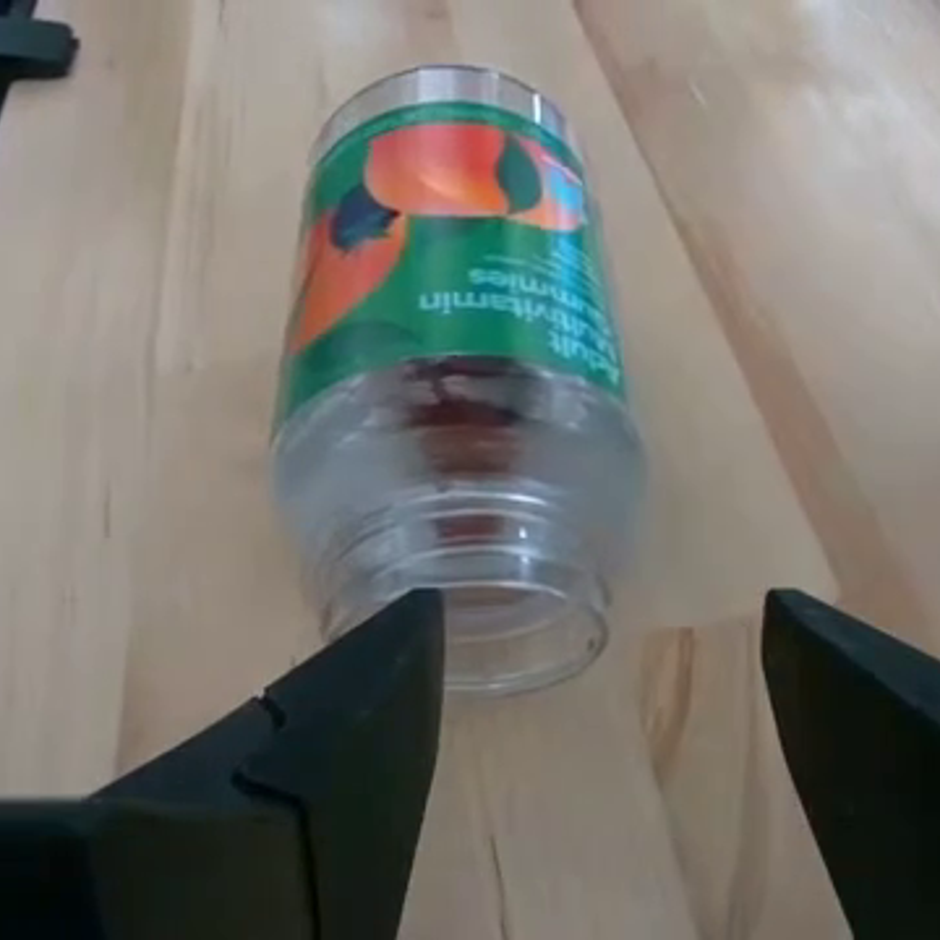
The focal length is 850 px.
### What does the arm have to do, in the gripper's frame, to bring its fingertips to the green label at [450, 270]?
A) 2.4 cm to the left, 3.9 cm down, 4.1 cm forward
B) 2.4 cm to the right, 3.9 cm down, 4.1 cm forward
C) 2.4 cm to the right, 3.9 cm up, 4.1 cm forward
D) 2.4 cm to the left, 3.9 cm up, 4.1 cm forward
D)

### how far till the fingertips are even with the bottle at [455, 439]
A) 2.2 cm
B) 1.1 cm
A)

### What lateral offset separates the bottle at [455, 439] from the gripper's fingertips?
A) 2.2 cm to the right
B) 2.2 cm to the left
B)

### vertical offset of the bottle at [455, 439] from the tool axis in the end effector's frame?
1.7 cm up

